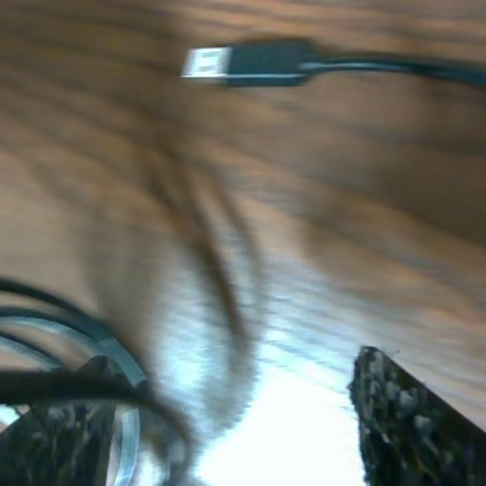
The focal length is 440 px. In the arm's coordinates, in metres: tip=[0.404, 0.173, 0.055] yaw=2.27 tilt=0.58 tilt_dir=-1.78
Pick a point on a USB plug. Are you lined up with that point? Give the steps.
USB plug: pixel (258, 62)
Where the gripper would land: (290, 345)
Gap right in the image ≈ -0.009 m
Gap up in the image ≈ 0.098 m
Image right, in the arm's axes = (cos(yaw), sin(yaw)) = (cos(2.27), sin(2.27)) = (-0.644, 0.765)
Image up, in the arm's axes = (-sin(yaw), cos(yaw)) = (-0.765, -0.644)
Move = gap right × image right + gap up × image up = -0.009 × (-0.644, 0.765) + 0.098 × (-0.765, -0.644) = (-0.069, -0.070) m
Target = tip + move = (0.404, 0.173) + (-0.069, -0.070) = (0.335, 0.103) m
Distance to move = √((-0.069)² + (-0.070)²) = 0.098 m
Lined up (within 0.02 m)? 0.098 ≥ 0.02, so no
